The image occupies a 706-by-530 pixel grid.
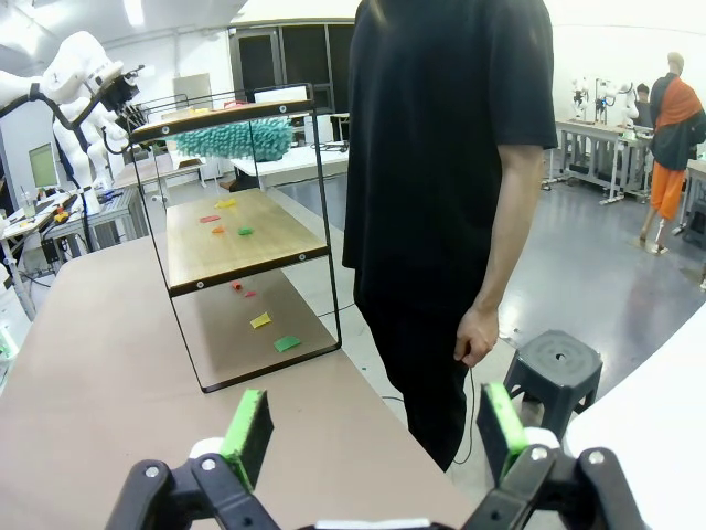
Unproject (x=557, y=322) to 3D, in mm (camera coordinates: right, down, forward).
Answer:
(1104, 249, 1957)

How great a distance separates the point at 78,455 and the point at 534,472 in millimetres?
537

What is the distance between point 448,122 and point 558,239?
2.81 m

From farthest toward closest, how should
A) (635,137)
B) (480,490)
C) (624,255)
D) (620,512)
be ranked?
(635,137)
(624,255)
(480,490)
(620,512)

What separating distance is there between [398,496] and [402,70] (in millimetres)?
528

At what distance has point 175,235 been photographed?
0.60m

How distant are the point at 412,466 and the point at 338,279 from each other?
7.610 feet

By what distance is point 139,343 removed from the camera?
24.05 inches

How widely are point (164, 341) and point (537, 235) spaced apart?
9.870ft

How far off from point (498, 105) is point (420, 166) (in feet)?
0.47

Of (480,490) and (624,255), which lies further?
(624,255)

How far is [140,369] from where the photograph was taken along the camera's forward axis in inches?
21.68

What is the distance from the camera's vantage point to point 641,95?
3072mm

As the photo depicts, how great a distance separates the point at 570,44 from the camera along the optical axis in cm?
414.0

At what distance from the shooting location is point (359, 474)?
1.240 ft

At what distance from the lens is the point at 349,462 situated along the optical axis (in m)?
0.39

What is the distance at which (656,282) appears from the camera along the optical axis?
7.107ft

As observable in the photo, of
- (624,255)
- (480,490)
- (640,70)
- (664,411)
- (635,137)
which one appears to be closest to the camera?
(664,411)

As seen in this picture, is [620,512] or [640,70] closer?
[620,512]

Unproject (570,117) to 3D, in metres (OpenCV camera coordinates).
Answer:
(2.704, -1.990, 4.175)

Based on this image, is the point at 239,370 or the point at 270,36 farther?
the point at 270,36

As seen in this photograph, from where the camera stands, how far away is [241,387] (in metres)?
0.51

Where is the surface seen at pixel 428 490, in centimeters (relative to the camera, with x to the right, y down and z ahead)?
(7.4, 21.2, 35.1)
